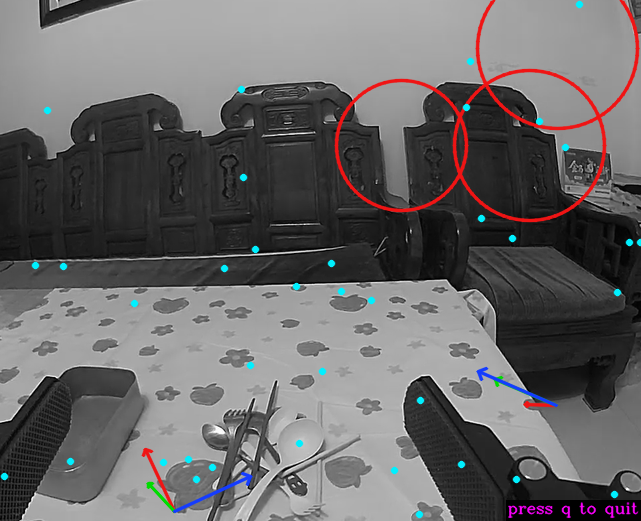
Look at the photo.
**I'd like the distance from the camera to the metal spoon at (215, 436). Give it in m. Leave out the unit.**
0.460

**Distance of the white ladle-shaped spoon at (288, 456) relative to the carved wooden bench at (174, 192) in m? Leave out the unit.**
1.341

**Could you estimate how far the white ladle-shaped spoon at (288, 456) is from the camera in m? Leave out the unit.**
0.441

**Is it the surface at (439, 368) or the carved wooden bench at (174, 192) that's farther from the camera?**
carved wooden bench at (174, 192)

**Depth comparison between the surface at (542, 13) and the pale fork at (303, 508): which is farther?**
surface at (542, 13)

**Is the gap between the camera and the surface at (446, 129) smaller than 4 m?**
yes

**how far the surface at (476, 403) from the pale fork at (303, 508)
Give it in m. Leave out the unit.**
0.290

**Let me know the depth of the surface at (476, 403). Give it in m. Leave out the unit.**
0.526

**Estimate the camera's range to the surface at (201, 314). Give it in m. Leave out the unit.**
0.804

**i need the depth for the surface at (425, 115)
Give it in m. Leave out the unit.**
1.547

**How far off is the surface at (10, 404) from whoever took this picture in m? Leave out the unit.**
0.476

